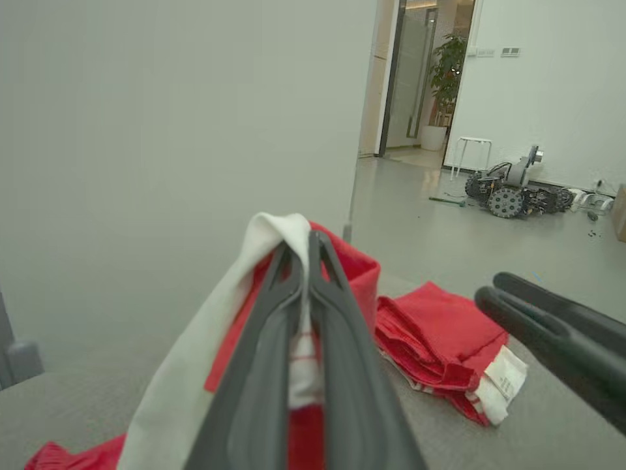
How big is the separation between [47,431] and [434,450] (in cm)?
31.7

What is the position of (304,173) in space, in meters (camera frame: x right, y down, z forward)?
(-0.027, -0.182, 0.944)

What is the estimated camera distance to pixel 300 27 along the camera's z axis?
0.756m

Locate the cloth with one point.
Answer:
(355, 274)

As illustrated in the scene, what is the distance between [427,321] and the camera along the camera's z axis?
369 millimetres

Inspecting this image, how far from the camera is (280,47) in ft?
2.393

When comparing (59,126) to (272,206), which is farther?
(272,206)

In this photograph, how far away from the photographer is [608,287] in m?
1.564

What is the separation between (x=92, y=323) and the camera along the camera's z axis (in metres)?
0.598

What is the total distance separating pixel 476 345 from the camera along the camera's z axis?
36.3 cm

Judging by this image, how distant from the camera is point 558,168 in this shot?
9.689 feet

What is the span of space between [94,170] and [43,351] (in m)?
0.343

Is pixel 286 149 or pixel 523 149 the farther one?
pixel 523 149

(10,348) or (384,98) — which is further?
(384,98)

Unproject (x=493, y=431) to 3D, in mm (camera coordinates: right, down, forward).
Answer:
(165, 181, 302)

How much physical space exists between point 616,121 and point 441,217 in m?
1.861

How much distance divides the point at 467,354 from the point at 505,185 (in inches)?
100.96

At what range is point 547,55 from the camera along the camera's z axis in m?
2.812
